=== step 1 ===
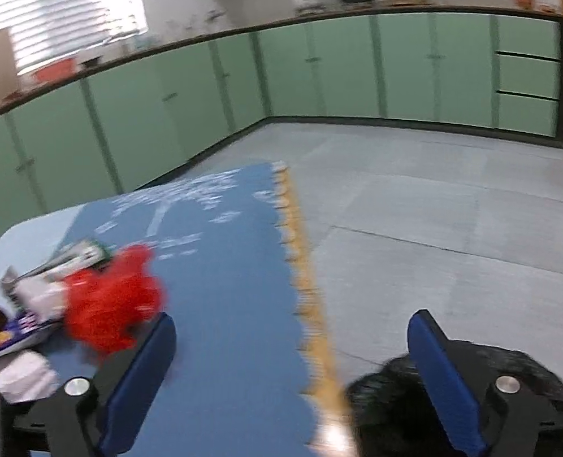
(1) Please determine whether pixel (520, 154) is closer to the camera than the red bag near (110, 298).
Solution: No
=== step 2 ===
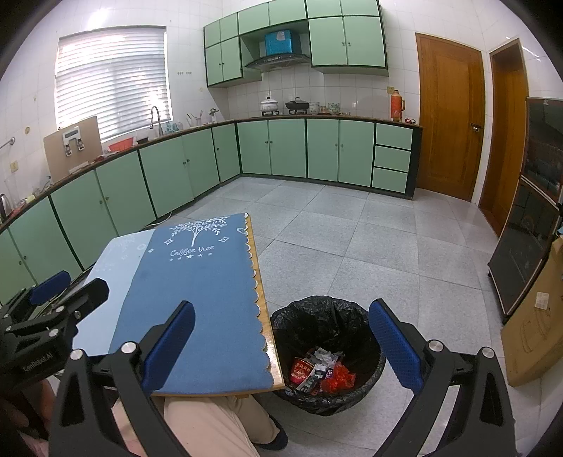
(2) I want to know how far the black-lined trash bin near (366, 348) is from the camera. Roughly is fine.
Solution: Around 2 feet.
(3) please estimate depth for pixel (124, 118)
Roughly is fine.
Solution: I'd estimate 5 feet.
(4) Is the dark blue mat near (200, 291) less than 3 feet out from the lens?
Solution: Yes
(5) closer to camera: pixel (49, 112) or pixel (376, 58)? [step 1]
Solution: It looks like pixel (49, 112) is nearer.
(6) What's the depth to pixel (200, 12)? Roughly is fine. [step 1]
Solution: Looks like 8 feet.
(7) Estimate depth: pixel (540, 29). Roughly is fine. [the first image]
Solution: Maybe 4 feet.
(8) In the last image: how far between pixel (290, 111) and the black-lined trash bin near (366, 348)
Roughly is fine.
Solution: Close to 8 feet.
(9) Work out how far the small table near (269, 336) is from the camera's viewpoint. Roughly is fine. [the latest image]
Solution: It's about 1 foot away.
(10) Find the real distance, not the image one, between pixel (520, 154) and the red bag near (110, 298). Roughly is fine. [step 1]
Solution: The distance is about 6 feet.
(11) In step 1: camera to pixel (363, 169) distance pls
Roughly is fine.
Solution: Looks like 5 feet.
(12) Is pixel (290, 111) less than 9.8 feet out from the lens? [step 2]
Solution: Yes
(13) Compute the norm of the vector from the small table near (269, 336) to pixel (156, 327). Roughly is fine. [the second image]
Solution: It comes to 1 foot.
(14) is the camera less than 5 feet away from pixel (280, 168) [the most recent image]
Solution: No
